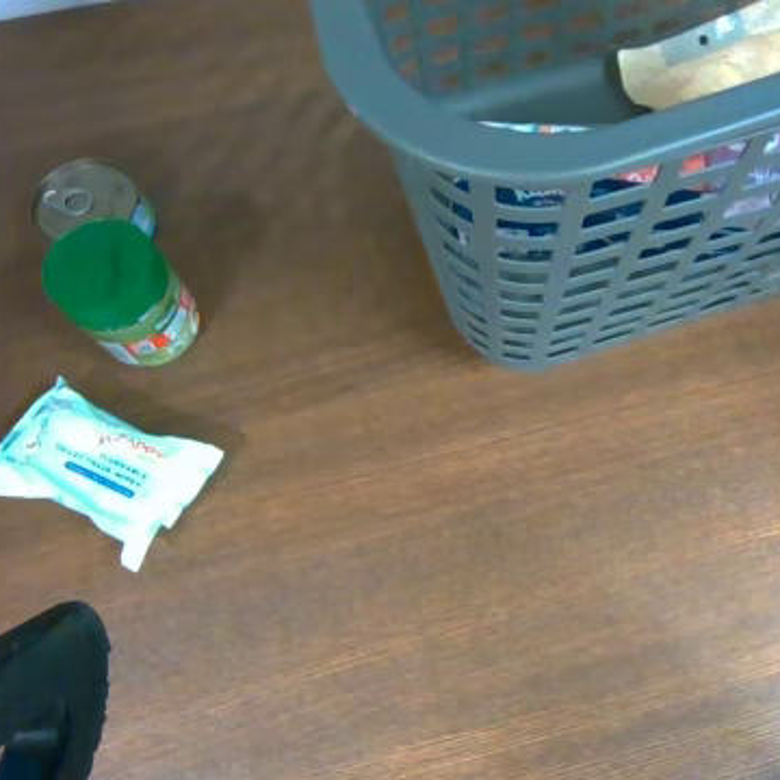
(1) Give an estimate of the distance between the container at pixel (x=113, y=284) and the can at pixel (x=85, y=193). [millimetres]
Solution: It's about 127 mm.
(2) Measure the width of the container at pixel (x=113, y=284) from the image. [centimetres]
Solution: That'd be about 6.2 cm.
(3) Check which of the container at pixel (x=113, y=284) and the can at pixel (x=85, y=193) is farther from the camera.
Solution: The can is deeper.
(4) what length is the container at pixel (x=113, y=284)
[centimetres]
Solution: It measures roughly 9.7 cm.
